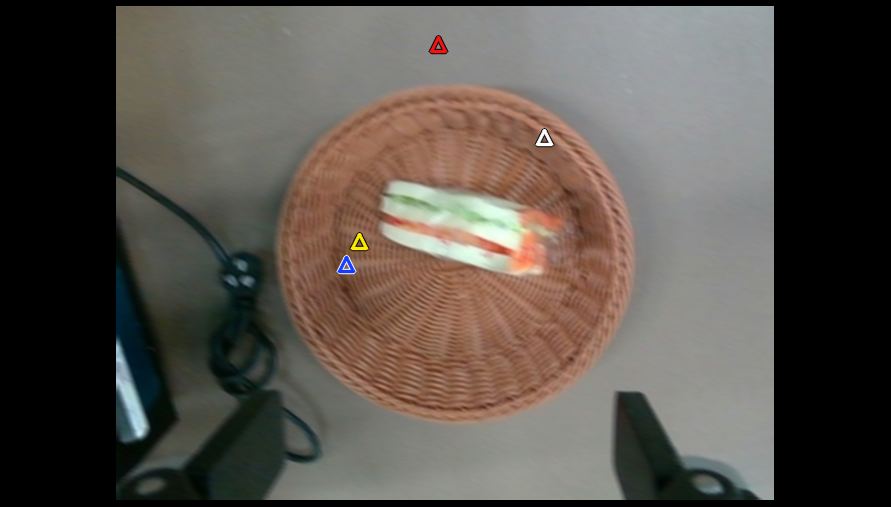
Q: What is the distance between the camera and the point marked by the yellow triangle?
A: 20.3 inches
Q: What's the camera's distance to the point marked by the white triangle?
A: 17.0 inches
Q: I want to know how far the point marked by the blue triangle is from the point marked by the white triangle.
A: 8.4 inches
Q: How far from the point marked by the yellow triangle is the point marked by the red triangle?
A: 7.3 inches
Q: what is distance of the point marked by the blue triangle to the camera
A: 20.6 inches
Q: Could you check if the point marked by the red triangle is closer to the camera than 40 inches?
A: yes
